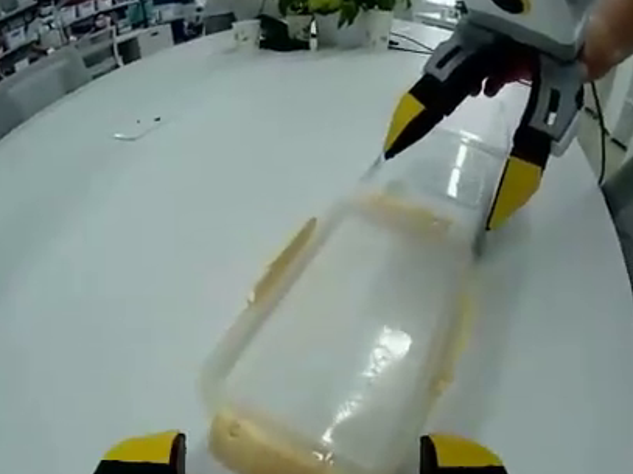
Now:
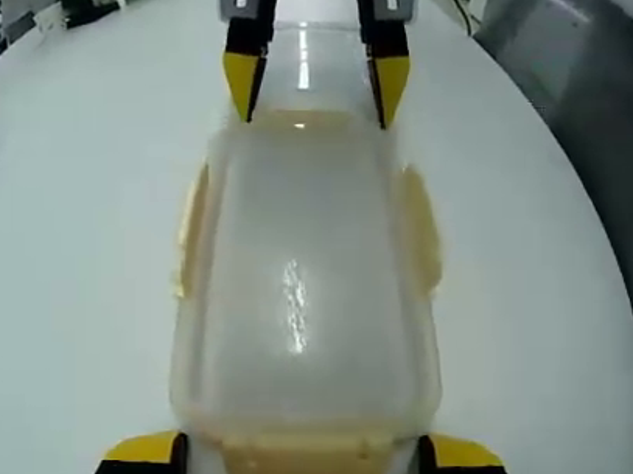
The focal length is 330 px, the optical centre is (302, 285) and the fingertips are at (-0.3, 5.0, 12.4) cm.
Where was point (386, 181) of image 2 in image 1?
[453, 292]
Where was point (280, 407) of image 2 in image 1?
[277, 409]
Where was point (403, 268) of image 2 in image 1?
[428, 362]
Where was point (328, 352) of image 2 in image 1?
[336, 394]
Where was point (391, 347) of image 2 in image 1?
[384, 416]
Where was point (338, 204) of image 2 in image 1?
[406, 292]
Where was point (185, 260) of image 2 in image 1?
[267, 276]
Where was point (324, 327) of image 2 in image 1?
[343, 375]
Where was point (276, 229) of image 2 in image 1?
[348, 289]
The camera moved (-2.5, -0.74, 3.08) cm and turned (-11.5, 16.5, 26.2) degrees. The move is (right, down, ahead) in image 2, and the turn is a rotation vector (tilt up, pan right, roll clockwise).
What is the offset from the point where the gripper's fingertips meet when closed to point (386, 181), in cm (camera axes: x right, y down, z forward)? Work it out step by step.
In image 1: (453, 292)
Lens distortion: too large to triangulate
Estimated depth ≈ 17.6 cm
Right of the camera ≈ 4.7 cm
Down from the camera ≈ -5.9 cm
From the fingertips = (right, down, depth) - fingertips = (4.7, -5.9, 17.6) - (-0.3, 5.0, 12.4) = (5.0, -10.9, 5.2) cm
Is that point where the fingertips would close? no
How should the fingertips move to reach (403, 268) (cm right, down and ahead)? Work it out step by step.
In image 1: (428, 362)
Lens distortion: too large to triangulate
Estimated depth ≈ 15.3 cm
Right of the camera = (x - centre x) * depth / focal length = (403 - 302) * 15.3 / 330 = 4.7 cm
Down from the camera = (y - centre y) * depth / focal length = (268 - 285) * 15.3 / 330 = -0.8 cm
From the fingertips = (right, down, depth) - fingertips = (4.7, -0.8, 15.3) - (-0.3, 5.0, 12.4) = (5.0, -5.8, 2.9) cm
Is that point where the fingertips would close? no
